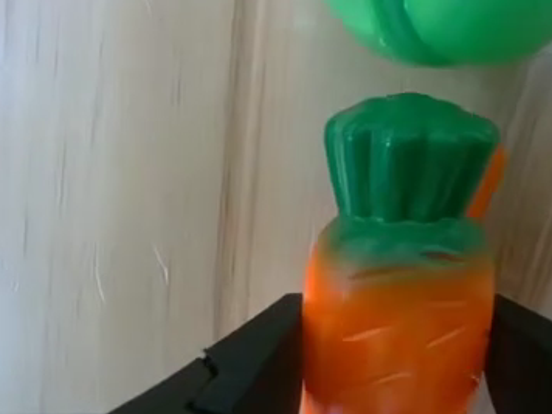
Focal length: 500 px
In this image, the depth of pixel (338, 276) is roughly 8.7 centimetres.
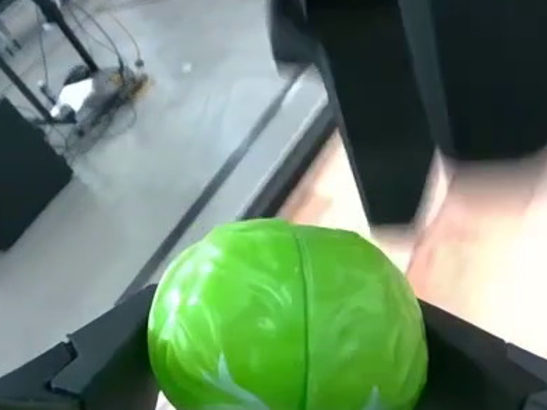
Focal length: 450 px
In this image, the depth of pixel (216, 120) is roughly 237.2 centimetres.
